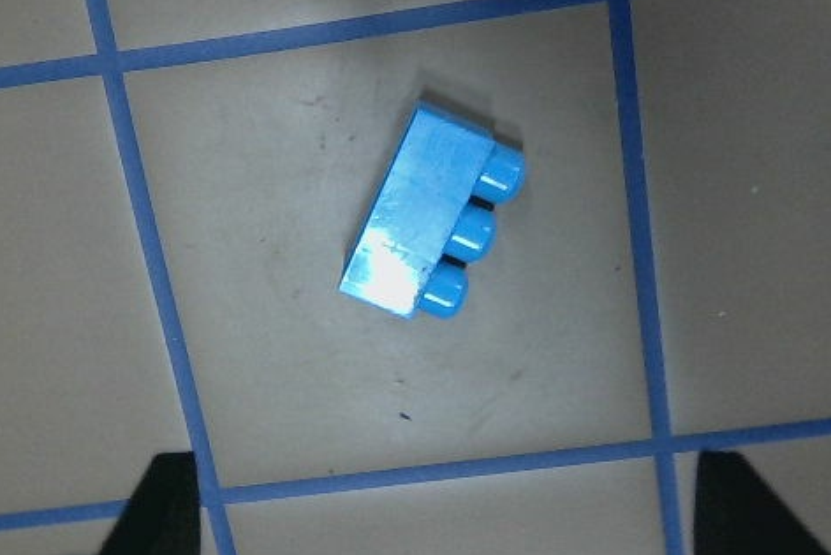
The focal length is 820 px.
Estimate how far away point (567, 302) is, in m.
0.408
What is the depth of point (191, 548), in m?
0.140
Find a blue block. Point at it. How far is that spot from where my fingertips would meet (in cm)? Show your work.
Where the fingertips would meet: pixel (451, 465), depth ≈ 16.0 cm
Blue block: pixel (448, 161), depth ≈ 36.2 cm
Ahead = object depth - fingertip depth = 36.2 - 16.0 = 20.2 cm
Right of the fingertips ≈ 1.4 cm
Down from the fingertips ≈ -6.2 cm
Distance = √(ahead² + right² + down²) = √(20.2² + 1.4² + (-6.2)²) = 21.2 cm
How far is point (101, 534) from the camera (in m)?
0.453
